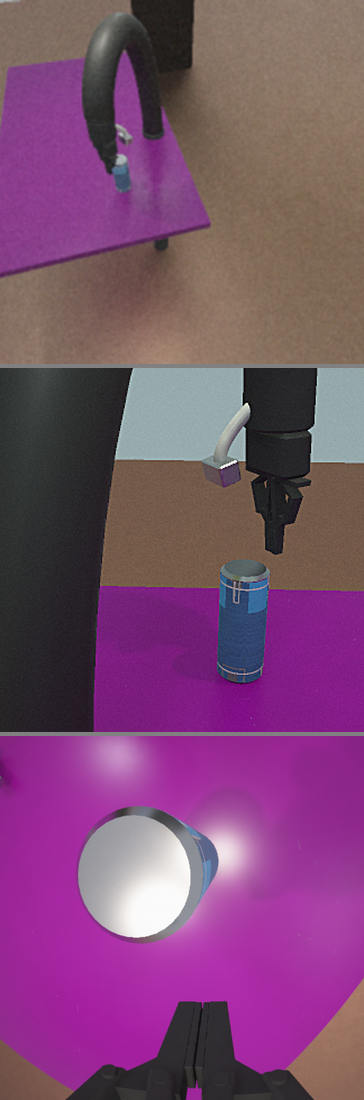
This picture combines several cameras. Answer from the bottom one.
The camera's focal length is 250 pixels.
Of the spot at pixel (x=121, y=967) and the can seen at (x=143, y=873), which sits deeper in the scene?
the spot at pixel (x=121, y=967)
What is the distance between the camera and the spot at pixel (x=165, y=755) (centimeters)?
19.6 cm
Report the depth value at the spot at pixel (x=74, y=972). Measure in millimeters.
273 mm
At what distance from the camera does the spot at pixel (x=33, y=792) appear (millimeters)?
228 mm
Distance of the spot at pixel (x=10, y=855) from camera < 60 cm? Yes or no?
yes
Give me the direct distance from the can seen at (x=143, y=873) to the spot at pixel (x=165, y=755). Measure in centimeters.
16.8 cm
